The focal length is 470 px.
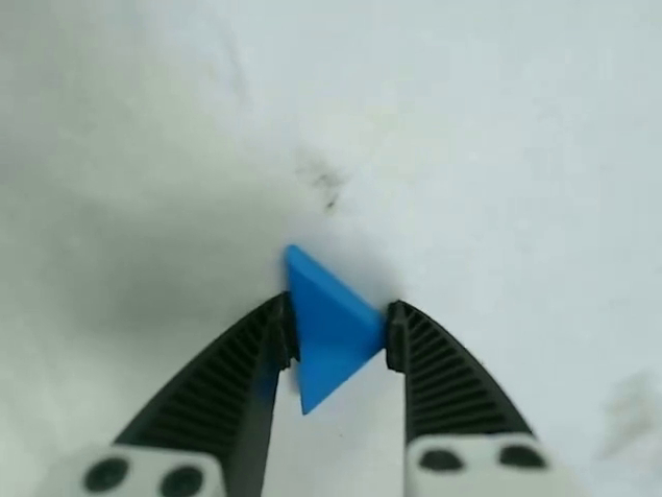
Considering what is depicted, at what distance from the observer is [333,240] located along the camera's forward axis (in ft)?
0.44

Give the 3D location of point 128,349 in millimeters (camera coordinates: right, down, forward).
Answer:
(-61, 30, 143)

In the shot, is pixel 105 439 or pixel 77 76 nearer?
pixel 77 76

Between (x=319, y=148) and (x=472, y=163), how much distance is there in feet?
0.14

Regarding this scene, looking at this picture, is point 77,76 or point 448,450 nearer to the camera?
point 448,450

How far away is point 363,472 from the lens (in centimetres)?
17.7

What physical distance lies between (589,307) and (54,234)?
162 mm

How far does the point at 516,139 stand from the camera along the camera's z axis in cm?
12.8

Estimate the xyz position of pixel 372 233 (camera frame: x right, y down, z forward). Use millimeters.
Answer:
(12, -4, 135)

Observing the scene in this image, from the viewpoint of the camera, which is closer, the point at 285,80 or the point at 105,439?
the point at 285,80

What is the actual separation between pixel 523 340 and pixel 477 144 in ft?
0.23

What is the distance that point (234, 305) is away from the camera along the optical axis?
14.0 centimetres

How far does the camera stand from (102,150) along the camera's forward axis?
11.8 cm

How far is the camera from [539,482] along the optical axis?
0.243 feet

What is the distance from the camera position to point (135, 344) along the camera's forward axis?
14.3 centimetres

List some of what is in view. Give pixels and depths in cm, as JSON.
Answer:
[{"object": "white table", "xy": [498, 122], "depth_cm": 12.5}, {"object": "blue triangle", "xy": [329, 335], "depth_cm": 13.3}]

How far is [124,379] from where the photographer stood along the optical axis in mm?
148

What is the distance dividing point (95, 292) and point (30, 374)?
37mm
